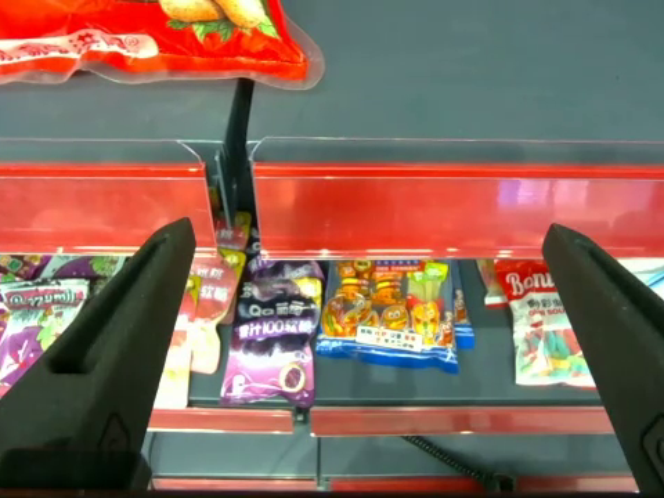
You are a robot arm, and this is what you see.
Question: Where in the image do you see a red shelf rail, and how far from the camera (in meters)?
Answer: (451, 187), 0.170 m

